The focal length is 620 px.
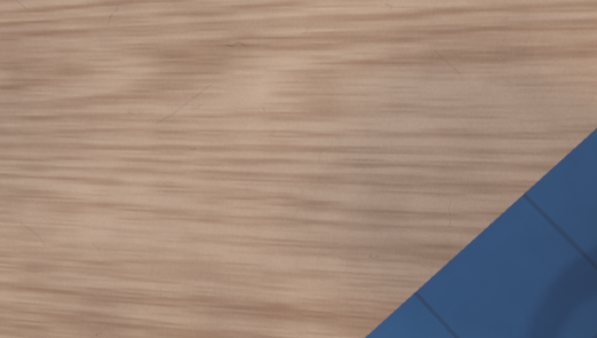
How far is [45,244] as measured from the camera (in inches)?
9.68

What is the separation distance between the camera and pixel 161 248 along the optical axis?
23.7 cm

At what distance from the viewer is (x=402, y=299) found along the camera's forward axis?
0.722ft

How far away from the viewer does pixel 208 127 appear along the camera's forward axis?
0.762ft

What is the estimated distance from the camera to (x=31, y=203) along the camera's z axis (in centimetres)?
24.7

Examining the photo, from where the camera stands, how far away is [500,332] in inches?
8.42

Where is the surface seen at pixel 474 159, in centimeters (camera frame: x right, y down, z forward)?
(6.1, -0.3, 21.4)

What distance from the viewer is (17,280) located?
0.25 m

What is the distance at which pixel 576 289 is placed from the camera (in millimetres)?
209

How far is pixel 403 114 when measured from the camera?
0.717 ft
